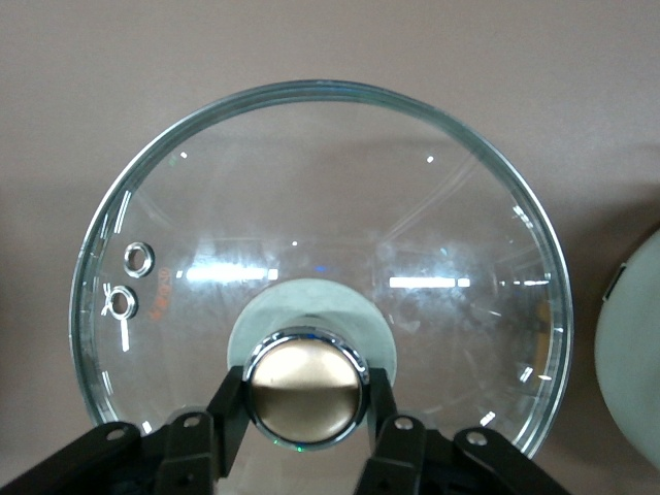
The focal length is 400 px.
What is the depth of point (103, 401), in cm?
20.0
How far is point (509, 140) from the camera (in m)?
0.315
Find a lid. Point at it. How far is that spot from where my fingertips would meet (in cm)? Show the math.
Where the fingertips would meet: at (308, 403), depth: about 16.4 cm
Lid: at (440, 270), depth: about 26.7 cm
Ahead = object depth - fingertip depth = 26.7 - 16.4 = 10.3 cm
Right of the fingertips: about 8.2 cm
Down from the fingertips: about -5.0 cm
Distance = sqrt(ahead^2 + right^2 + down^2) = sqrt(10.3^2 + 8.2^2 + (-5.0)^2) = 14.1 cm
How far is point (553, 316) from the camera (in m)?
0.200
